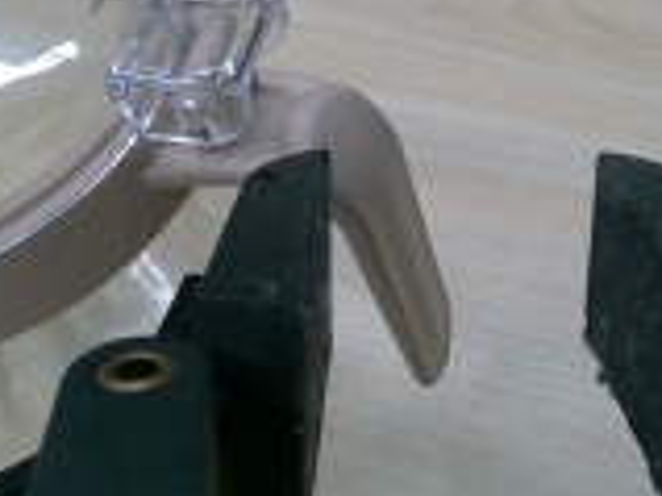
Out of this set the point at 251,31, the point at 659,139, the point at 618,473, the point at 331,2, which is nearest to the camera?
the point at 251,31

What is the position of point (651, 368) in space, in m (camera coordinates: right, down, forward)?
(0.030, 0.011, 0.085)

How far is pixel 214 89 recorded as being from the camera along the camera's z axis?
11.3 cm

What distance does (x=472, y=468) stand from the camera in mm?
182

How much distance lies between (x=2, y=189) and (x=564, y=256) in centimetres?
12.7

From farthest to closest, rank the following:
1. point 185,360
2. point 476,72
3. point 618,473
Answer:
point 476,72 > point 618,473 > point 185,360

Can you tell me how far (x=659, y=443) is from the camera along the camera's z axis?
84 millimetres

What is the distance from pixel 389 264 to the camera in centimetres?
12.2

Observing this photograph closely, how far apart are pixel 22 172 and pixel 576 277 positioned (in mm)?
125

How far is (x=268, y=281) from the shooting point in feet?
0.248

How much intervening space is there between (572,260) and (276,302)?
0.141m

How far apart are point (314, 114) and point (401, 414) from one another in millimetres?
106

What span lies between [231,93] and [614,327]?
5.2 cm

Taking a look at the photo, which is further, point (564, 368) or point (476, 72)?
point (476, 72)

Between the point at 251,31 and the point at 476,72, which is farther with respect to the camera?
the point at 476,72

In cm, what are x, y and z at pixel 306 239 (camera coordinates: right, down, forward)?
(-0.2, -0.1, 8.1)

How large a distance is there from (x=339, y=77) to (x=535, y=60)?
0.172 feet

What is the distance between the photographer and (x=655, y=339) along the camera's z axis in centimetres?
8.4

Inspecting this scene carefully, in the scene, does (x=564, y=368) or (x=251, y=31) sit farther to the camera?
(x=564, y=368)

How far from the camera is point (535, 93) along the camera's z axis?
22.8cm

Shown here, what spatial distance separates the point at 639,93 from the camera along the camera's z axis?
222 mm

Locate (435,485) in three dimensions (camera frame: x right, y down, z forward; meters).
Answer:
(0.021, 0.046, 0.181)

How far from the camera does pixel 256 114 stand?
0.339 feet
